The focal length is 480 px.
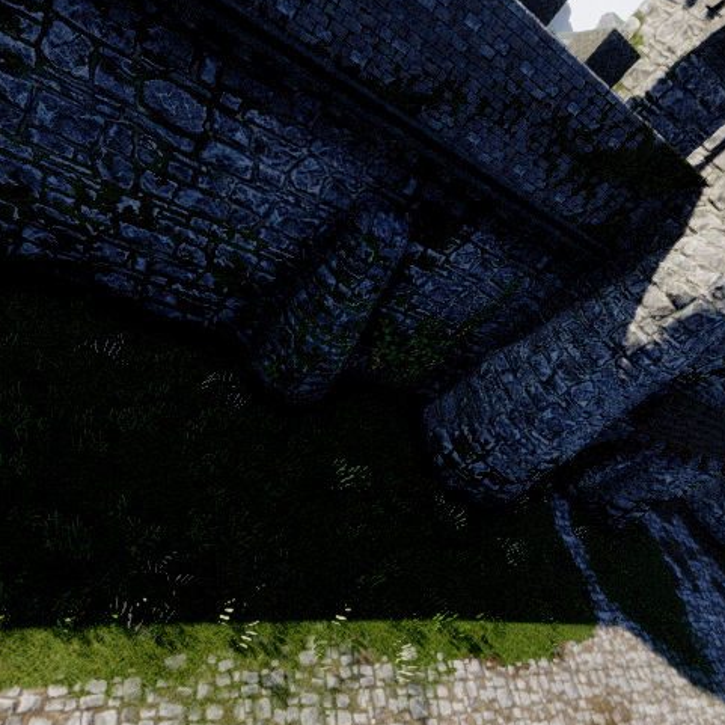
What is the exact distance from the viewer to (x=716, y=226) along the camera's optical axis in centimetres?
1231

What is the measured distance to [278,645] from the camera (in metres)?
9.57

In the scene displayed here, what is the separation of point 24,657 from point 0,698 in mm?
591

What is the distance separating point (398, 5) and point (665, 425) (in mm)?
13493

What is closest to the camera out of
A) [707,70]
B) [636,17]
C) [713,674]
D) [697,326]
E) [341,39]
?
[341,39]

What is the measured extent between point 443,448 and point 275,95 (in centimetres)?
1148

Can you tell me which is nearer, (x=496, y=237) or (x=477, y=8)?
(x=477, y=8)

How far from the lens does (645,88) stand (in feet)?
48.9

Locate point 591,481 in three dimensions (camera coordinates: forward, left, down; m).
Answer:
(19.57, -9.12, 4.82)

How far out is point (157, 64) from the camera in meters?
9.19

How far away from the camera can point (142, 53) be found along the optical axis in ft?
29.6

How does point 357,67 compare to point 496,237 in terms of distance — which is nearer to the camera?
point 357,67

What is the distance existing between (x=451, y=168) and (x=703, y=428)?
12201 mm

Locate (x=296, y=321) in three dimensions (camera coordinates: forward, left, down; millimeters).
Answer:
(13088, 1824, -1070)

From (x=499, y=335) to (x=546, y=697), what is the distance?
10690mm

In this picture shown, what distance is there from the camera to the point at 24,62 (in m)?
8.78

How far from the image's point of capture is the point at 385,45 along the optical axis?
9235 millimetres

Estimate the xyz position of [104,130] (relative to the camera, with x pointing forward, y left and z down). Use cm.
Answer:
(985, 526, -469)

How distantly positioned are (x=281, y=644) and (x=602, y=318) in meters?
11.4

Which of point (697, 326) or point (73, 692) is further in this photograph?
point (697, 326)

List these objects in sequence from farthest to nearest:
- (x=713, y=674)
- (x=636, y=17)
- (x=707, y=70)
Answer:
1. (x=713, y=674)
2. (x=636, y=17)
3. (x=707, y=70)

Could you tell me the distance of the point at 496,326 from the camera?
16404 millimetres

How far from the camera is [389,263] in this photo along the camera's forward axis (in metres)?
12.5
